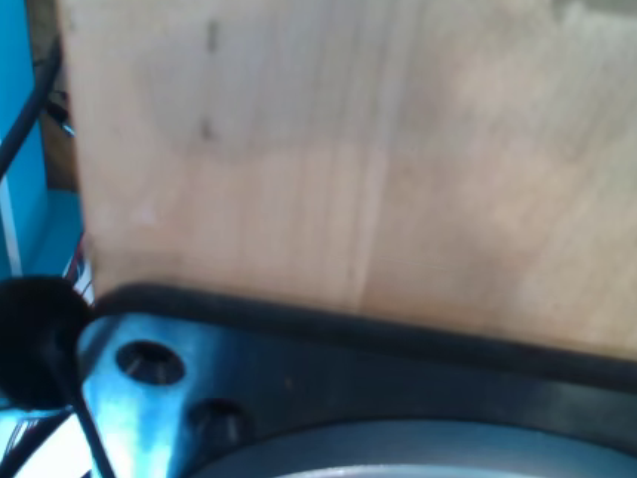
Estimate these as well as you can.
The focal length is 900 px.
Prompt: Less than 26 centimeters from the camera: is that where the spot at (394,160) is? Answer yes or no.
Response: yes

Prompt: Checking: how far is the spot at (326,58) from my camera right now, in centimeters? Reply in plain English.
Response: That's 11.3 centimeters.

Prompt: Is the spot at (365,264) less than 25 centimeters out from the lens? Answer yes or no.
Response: yes

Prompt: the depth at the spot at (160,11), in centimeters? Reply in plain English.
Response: 11.1 centimeters or so.

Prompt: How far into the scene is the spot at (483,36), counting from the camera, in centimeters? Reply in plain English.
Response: Maybe 10.9 centimeters.

